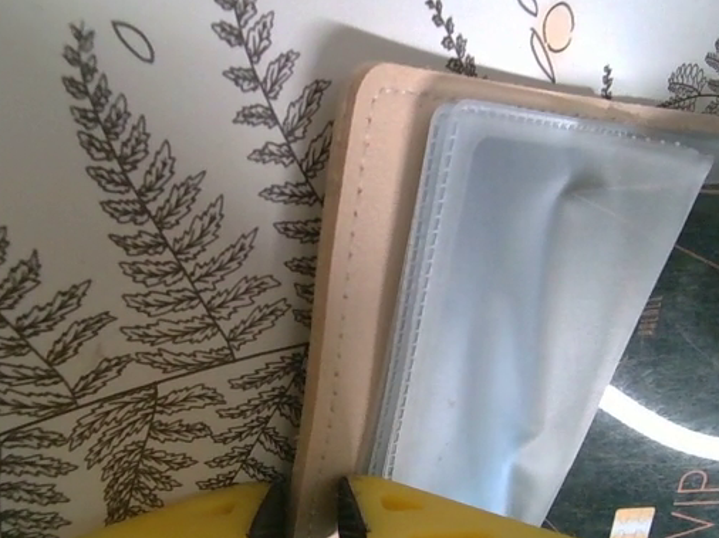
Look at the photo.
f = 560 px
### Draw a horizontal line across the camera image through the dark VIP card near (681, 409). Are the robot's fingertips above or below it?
below

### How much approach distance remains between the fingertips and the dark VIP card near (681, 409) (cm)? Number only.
3.1

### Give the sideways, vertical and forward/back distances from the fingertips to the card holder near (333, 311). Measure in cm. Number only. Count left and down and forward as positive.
-0.3, -3.5, 0.1

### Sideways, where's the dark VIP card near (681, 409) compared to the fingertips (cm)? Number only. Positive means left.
-8.4

